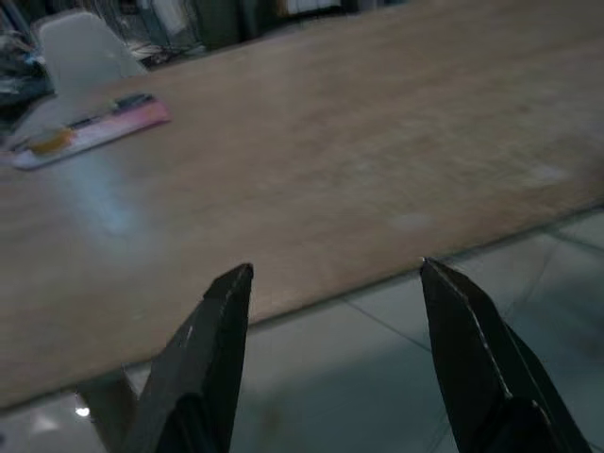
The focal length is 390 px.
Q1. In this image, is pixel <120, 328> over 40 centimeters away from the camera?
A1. No.

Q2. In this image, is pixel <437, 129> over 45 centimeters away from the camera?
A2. No.

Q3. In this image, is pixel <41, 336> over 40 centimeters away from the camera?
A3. No.

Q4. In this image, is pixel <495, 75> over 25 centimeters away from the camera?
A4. Yes.

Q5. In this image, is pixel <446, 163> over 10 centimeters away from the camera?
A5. Yes.

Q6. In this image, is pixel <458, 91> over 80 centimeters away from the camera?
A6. No.

